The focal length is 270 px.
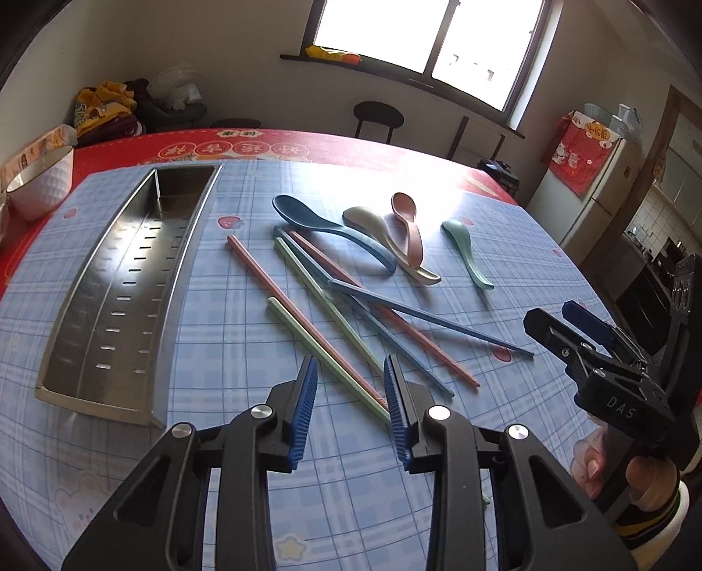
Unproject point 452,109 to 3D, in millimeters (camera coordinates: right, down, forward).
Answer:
(567, -1001, 1159)

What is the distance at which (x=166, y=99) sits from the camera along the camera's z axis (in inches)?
25.27

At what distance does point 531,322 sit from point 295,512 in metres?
0.179

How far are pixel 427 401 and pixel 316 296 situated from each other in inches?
5.84

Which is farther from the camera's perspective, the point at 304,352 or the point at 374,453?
the point at 304,352

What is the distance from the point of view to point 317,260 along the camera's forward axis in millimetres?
248

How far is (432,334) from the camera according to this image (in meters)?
0.222

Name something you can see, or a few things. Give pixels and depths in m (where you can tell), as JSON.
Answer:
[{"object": "white bowl", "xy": [42, 186]}, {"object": "pink spoon", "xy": [408, 225], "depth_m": 0.291}, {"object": "green spoon", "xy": [465, 251], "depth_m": 0.316}, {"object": "blue spoon", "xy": [325, 226], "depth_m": 0.269}, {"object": "beige spoon", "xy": [382, 235], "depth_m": 0.284}, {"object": "long steel tray", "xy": [127, 281], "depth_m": 0.176}]

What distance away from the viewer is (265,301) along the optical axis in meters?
0.204

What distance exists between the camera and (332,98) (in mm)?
1022

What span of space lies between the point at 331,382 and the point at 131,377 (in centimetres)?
14.0

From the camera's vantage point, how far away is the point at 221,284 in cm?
20.4

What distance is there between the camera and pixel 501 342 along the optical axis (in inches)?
8.93

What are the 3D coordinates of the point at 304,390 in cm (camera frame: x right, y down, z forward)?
(-1.6, 3.5, 9.1)

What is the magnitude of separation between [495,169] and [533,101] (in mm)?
757

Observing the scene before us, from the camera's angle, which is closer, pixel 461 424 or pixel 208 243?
pixel 461 424

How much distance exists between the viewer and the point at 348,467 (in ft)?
0.446

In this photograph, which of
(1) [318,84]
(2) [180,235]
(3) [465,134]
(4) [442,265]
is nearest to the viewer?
(2) [180,235]
